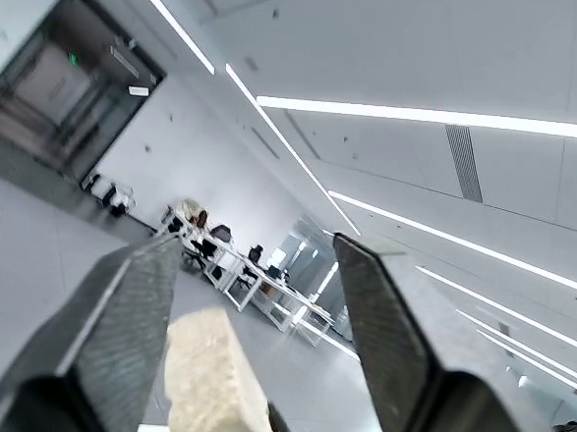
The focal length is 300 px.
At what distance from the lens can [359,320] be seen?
3.00 inches

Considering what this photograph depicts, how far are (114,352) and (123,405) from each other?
12 millimetres

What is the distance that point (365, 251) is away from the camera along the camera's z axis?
0.076 meters

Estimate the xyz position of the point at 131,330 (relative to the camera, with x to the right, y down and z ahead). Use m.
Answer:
(-0.033, 0.024, 0.061)

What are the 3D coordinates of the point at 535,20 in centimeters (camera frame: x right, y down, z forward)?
(115.0, -91.1, 146.7)

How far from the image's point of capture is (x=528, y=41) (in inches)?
61.17

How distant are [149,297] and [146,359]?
1.4cm

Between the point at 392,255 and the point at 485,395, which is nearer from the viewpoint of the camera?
the point at 485,395

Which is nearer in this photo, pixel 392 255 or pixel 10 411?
pixel 10 411

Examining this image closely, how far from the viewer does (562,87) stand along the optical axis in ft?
5.298

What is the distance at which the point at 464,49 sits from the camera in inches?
69.74

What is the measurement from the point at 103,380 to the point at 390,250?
0.066 meters

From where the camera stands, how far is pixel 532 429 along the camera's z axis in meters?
0.041

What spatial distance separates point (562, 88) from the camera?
161.9 centimetres

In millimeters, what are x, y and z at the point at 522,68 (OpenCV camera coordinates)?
(1234, -777, 1665)

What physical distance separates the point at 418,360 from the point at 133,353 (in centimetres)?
5.6

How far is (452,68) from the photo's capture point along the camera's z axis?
1899mm

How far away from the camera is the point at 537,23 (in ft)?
4.827

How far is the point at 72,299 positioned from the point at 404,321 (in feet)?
0.209
